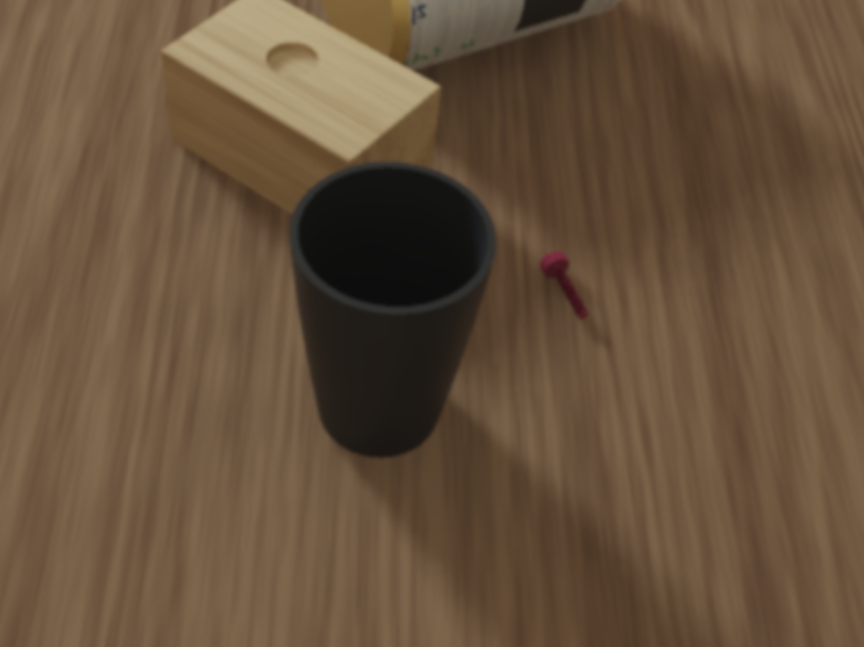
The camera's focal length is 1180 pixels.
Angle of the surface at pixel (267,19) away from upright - 90 deg
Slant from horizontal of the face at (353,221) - 85 deg
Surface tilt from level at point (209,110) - 90 deg
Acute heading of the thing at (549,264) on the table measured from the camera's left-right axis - 69 deg
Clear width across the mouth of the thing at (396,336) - 2.0 inches
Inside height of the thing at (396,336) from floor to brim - 2.8 inches
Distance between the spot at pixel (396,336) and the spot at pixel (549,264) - 4.6 inches
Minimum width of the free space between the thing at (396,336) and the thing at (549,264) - 2.1 inches
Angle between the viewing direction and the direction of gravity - 39 deg
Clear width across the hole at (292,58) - 0.7 inches
